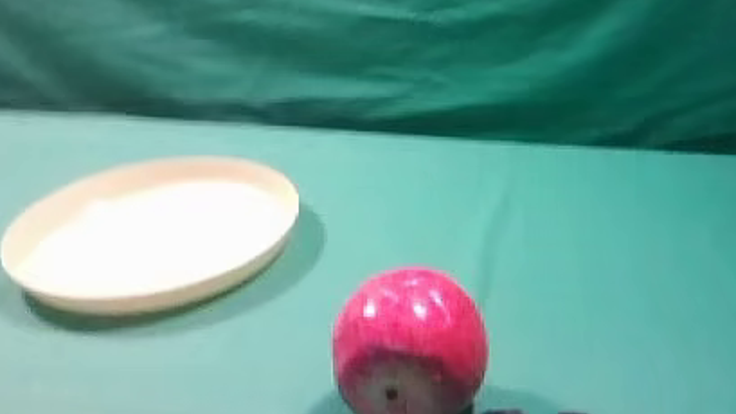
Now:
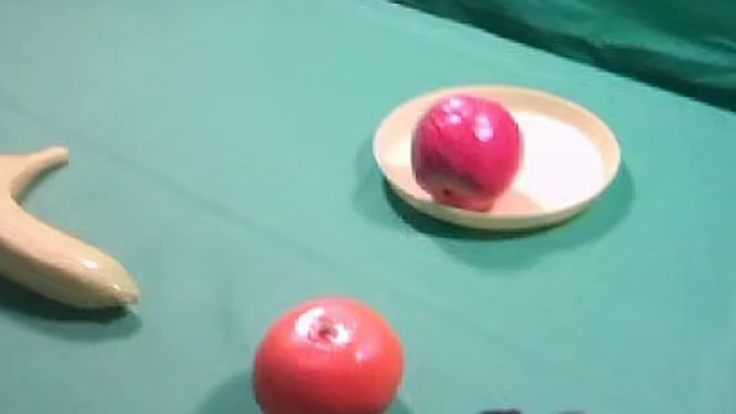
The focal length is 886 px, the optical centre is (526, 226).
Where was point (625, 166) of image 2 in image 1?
[307, 207]
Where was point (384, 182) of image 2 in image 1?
[23, 294]
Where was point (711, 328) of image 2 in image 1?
hidden
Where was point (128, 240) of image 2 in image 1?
out of view
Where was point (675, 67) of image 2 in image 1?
[343, 108]
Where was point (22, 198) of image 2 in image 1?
out of view
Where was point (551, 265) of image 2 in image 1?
[243, 326]
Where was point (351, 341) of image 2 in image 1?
out of view
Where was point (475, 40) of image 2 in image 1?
[118, 130]
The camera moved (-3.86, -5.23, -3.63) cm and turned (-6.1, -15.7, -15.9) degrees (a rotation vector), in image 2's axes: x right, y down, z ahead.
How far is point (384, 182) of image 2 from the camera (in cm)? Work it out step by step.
In image 1: (23, 294)
Lens distortion: small
Without the rotation = (23, 294) rotated by (6.1, 15.7, 15.9) degrees = (316, 103)
Shift in y = 103 − 182 = -79 px
Pixels from centre = 103 − 226 = -123 px
Depth = (focal length × move down − pixels from centre × move ahead) / shift = (886 × (-5.23) − (-123) × (-3.63)) / (-79) = (-4633.78 − 446.49) / (-79) = -5080.27 / (-79) = 64.3 cm
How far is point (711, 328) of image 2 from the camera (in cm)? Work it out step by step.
In image 1: hidden, so can't triangulate
Depth ≈ 55.3 cm
